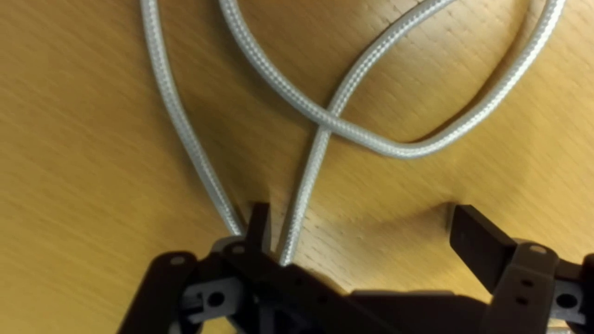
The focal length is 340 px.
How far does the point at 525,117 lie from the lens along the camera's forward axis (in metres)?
0.15

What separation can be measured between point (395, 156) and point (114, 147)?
125mm

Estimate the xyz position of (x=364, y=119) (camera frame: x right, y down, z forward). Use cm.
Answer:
(2.9, -2.2, 14.9)

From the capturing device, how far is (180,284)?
0.315ft

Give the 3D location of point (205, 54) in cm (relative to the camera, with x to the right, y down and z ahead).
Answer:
(-3.8, -4.7, 13.9)

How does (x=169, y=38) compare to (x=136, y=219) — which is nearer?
(x=169, y=38)

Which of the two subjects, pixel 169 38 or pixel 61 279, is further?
pixel 61 279

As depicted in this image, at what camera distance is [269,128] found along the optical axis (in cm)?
15.0

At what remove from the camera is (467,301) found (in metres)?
0.09

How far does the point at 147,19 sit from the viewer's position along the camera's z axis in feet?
0.43

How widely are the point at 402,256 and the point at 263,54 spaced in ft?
0.39

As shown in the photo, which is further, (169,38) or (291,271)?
(169,38)

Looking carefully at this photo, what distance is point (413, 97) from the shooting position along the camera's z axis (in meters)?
0.15

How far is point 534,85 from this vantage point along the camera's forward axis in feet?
0.48

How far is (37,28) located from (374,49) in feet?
0.44

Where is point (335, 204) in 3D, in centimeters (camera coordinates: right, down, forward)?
(1.8, 1.7, 16.3)

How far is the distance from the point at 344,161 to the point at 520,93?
0.265 ft

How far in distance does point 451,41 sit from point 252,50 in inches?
3.19

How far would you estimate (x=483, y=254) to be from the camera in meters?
0.14

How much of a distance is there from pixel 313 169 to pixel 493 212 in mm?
92

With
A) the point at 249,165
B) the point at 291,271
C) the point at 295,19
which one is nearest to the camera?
the point at 291,271

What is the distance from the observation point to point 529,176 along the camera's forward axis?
160mm

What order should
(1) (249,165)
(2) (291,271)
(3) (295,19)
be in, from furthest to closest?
1. (1) (249,165)
2. (3) (295,19)
3. (2) (291,271)
